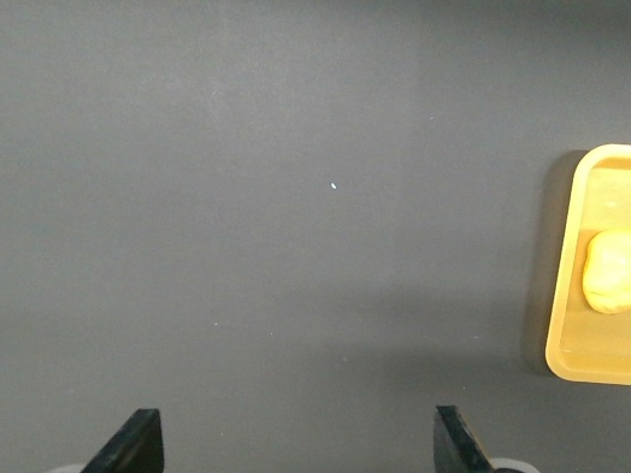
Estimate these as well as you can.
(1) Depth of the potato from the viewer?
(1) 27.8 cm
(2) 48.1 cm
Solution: (2)
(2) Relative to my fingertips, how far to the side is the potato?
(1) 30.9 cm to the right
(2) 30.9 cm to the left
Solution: (1)
